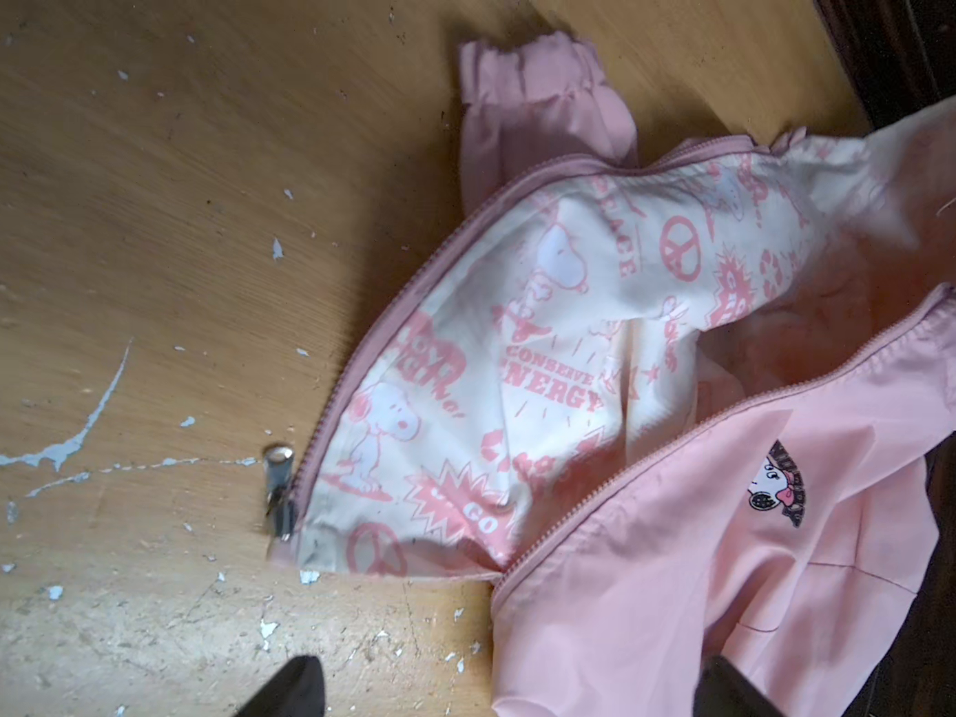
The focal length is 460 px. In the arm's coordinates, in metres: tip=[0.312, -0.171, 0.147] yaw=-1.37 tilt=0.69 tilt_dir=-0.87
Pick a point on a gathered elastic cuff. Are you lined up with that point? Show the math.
Gathered elastic cuff: pixel (525, 76)
Where the gripper would land if lowered vertically: (319, 510)
Offset right in the image ~ 0.097 m
Offset up in the image ~ 0.178 m
Image right, in the arm's axes = (cos(yaw), sin(yaw)) = (cos(-1.37), sin(-1.37)) = (0.199, -0.980)
Image up, in the arm's axes = (-sin(yaw), cos(yaw)) = (0.980, 0.199)
Move = offset right * image right + offset up * image up = 0.097 * (0.199, -0.980) + 0.178 * (0.980, 0.199) = (0.194, -0.060) m
Goal = tip + move = (0.312, -0.171) + (0.194, -0.060) = (0.506, -0.231) m
Length of the move = sqrt(0.194**2 + (-0.060)**2) = 0.203 m
Lined up (within 0.02 m)? 0.203 >= 0.02, so no
